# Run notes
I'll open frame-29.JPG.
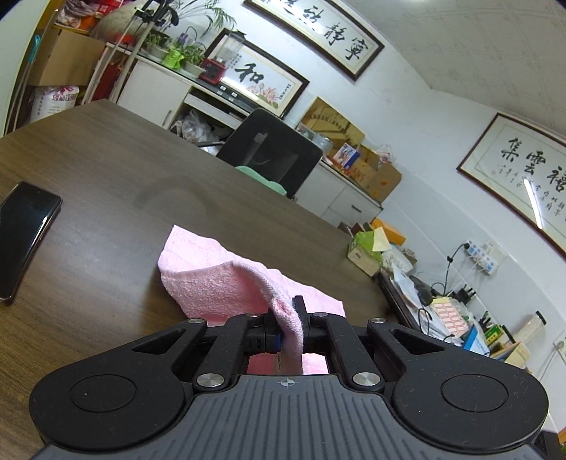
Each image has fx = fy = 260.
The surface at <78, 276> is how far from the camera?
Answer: About 187 millimetres
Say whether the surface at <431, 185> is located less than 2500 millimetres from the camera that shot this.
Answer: Yes
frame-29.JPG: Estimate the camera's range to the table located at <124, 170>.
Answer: About 355 millimetres
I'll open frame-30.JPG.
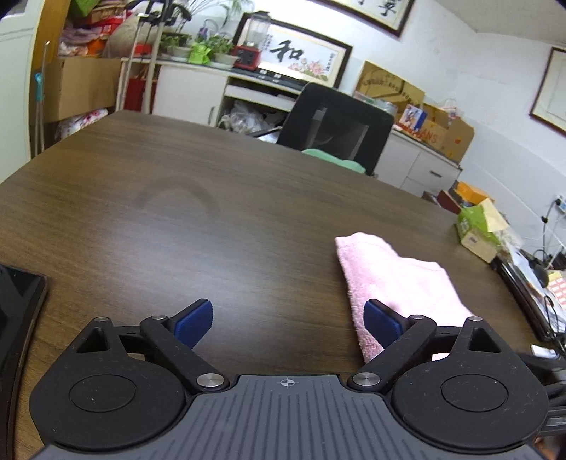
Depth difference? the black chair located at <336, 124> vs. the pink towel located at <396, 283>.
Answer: About 806 millimetres
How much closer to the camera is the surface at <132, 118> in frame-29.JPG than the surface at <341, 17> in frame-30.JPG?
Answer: 890 millimetres
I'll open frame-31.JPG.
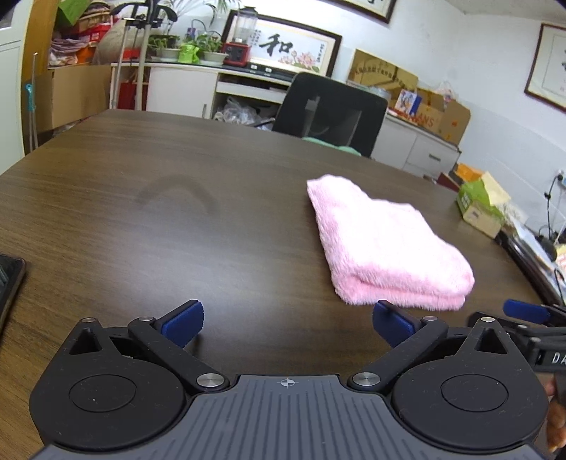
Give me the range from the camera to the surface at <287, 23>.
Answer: About 1431 millimetres
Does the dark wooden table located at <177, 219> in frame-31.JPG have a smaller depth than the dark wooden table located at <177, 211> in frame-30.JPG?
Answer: Yes
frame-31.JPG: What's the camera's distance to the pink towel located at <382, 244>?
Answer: About 215 millimetres
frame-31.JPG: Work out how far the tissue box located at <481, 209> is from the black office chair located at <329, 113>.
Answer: About 789 millimetres
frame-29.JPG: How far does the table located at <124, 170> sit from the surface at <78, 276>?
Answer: About 233 millimetres
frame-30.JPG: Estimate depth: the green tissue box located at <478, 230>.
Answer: About 457 millimetres
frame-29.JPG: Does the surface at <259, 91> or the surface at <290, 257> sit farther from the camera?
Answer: The surface at <259, 91>
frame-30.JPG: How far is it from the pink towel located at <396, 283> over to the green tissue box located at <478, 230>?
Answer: About 373 millimetres
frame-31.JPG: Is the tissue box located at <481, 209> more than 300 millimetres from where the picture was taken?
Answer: Yes
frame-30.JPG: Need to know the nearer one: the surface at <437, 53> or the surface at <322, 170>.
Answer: The surface at <322, 170>
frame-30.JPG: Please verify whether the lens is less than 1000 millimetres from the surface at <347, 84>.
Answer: No
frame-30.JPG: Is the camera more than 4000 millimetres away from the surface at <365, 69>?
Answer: No
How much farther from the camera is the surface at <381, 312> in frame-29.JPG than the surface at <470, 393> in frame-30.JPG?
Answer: 524 millimetres
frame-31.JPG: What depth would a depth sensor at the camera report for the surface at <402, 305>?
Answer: About 207 millimetres
